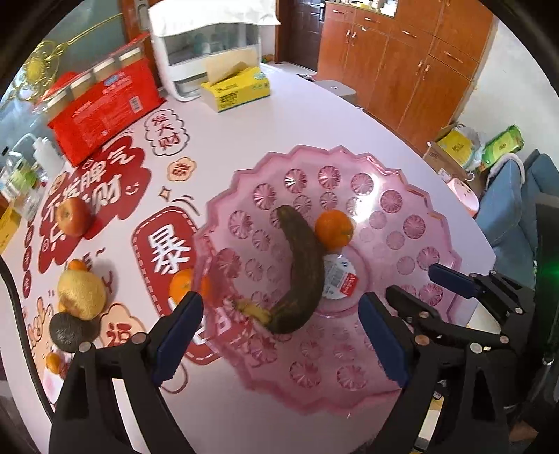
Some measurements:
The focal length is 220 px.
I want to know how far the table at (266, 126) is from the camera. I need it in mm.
364mm from the camera.
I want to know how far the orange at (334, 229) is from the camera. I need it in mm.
221mm from the camera.
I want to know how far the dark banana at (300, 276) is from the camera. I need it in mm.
202mm from the camera.
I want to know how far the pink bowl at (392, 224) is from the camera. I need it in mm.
237mm from the camera.
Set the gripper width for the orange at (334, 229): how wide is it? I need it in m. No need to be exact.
0.04m, roughly.
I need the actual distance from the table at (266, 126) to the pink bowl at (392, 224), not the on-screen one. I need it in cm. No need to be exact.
My estimate is 28cm.
